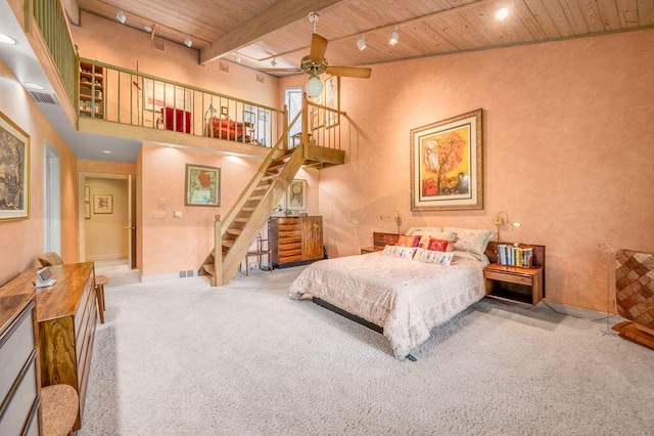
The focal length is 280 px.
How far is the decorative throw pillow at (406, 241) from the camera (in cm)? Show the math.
Endpoints: (397, 240), (419, 241)
Physical size ≈ 34.6 cm
Size in pixels = √((419 - 397)² + (241 - 240)²) = 22 px
Depth = focal length × physical size / size in pixels = 280 × 34.6 / 22 = 440.4 cm
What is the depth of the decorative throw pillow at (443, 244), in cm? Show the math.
Endpoints: (428, 244), (453, 246)
Physical size ≈ 35.5 cm
Size in pixels = √((453 - 428)² + (246 - 244)²) = 25 px
Depth = focal length × physical size / size in pixels = 280 × 35.5 / 25 = 397.6 cm
